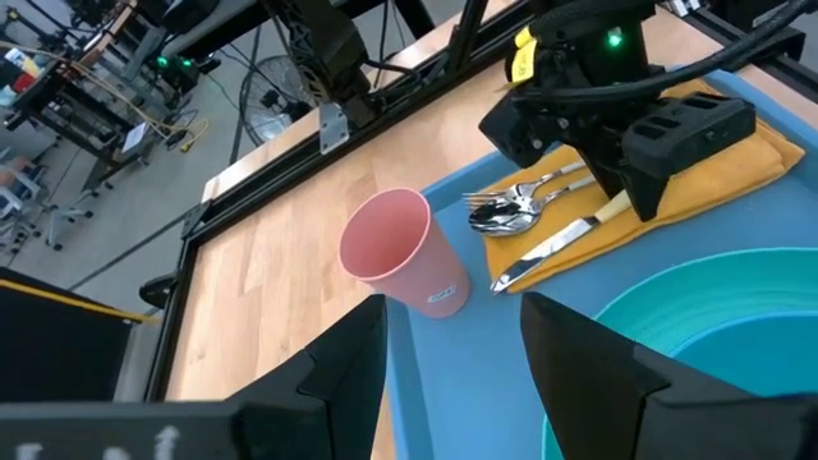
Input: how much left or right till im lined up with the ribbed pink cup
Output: That's 0.020 m left.
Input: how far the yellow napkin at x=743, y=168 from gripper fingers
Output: approx 0.301 m
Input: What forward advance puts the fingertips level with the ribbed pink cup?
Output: I'd say 0.229 m.
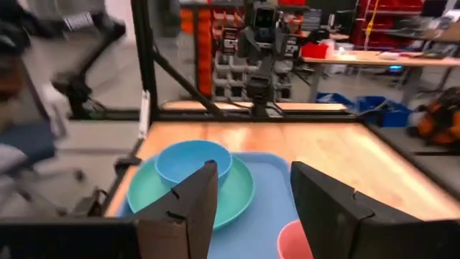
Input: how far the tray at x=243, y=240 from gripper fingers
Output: approx 0.331 m
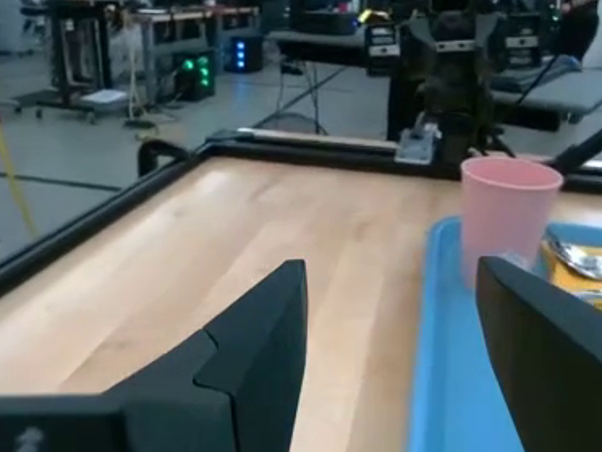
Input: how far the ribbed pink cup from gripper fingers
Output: approx 0.331 m
